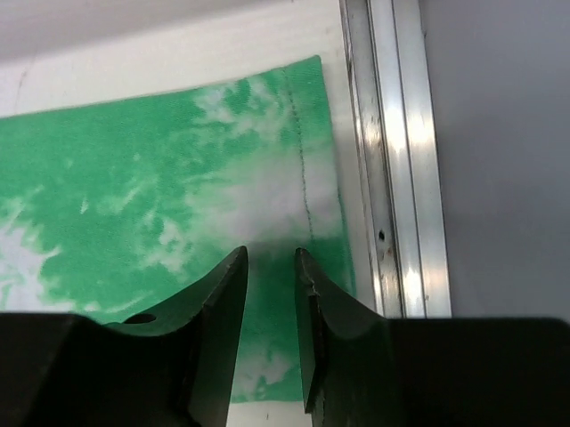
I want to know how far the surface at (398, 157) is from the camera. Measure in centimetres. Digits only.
14.6

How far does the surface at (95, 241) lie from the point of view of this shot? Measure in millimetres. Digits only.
162

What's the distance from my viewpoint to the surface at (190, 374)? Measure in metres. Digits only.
0.062

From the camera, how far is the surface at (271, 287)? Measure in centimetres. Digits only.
15.6

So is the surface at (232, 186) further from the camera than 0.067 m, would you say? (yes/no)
yes

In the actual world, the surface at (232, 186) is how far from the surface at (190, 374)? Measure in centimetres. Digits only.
9.9

